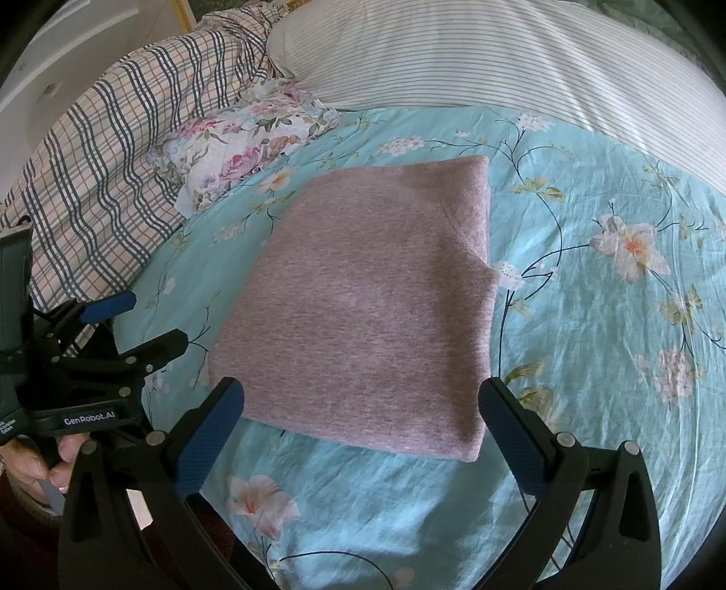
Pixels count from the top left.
Question: Where along the depth axis is the folded pink garment at (372, 300), counting from the camera?
Answer: 212 mm

Question: Where in the image do you see a floral sheet, and how far from the camera (in millimetres)?
Answer: (590, 318), 184 mm

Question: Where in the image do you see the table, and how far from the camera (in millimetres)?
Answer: can't see any table

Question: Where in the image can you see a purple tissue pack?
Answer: not in this picture

Question: How far does the surface at (453, 245) lie from the point of view of this shot?
Answer: 200 mm

